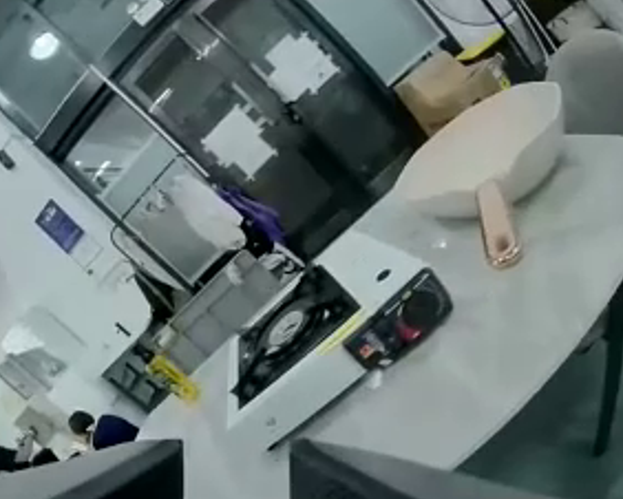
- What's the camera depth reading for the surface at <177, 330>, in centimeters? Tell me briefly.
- Approximately 245 cm.
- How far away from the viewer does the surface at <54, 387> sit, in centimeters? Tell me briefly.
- Maybe 232 cm.
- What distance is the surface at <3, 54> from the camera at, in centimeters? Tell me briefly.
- About 228 cm from the camera.
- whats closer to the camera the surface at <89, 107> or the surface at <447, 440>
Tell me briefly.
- It looks like the surface at <447, 440> is nearer.
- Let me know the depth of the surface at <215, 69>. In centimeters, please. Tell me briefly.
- 271 cm from the camera.
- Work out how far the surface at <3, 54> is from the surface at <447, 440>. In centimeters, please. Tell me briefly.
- About 434 cm apart.
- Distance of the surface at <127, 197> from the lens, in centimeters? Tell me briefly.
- The depth is 282 cm.
